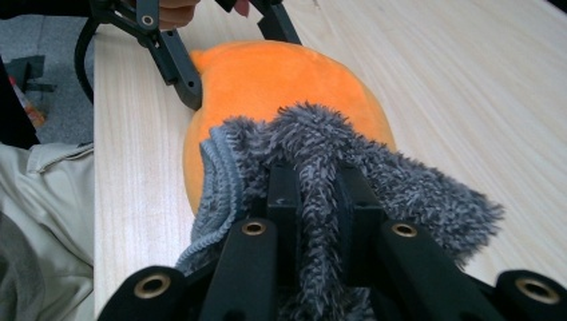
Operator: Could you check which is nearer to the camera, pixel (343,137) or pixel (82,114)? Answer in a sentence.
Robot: Of pixel (82,114) and pixel (343,137), the one nearer the lens is pixel (343,137).
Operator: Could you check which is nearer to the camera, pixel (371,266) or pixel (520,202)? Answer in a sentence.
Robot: Of pixel (520,202) and pixel (371,266), the one nearer the lens is pixel (371,266).
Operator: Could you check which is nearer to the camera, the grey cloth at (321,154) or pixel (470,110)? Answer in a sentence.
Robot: Of pixel (470,110) and the grey cloth at (321,154), the one nearer the lens is the grey cloth at (321,154).
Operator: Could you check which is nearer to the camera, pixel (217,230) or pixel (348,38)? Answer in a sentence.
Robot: Of pixel (348,38) and pixel (217,230), the one nearer the lens is pixel (217,230).
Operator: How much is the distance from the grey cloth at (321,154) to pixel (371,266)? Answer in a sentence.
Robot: As the crow flies, the grey cloth at (321,154) to pixel (371,266) is 0.035 m.
